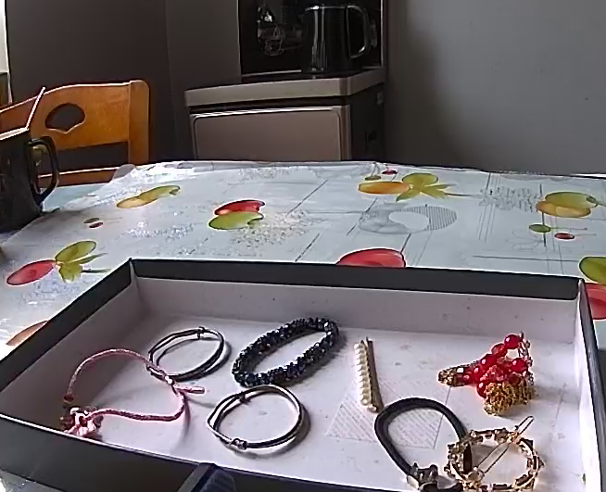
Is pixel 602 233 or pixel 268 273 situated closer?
pixel 268 273

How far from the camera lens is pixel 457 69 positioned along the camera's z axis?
4.552 feet

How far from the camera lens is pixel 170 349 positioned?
1.110ft

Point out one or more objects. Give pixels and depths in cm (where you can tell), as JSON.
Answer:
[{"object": "pink cord bracelet", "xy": [124, 391]}, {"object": "silver bangle", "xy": [258, 419]}, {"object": "dark beaded bracelet", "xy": [286, 349]}, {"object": "black hair tie", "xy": [421, 433]}, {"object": "gold clip", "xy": [493, 459], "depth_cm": 21.6}, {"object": "pearl bar", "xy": [367, 374], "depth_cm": 28.0}]

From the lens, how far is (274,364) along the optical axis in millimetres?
310

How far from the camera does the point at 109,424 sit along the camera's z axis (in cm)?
27.7

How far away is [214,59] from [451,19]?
2.286 ft

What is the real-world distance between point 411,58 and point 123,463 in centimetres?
139.0

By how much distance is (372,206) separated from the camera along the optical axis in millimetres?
562

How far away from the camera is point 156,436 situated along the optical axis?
263 millimetres

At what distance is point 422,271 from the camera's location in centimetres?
31.3

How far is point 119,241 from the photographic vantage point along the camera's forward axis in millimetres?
557

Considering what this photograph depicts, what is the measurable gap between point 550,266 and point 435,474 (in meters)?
0.24

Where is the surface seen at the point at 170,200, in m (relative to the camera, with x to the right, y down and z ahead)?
(-0.160, -0.055, 0.669)

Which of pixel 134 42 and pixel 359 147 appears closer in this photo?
pixel 359 147

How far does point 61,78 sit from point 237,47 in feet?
1.73

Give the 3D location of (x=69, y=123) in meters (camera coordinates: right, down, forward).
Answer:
(-0.434, -0.225, 0.966)

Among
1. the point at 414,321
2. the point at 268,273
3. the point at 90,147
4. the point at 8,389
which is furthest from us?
the point at 90,147
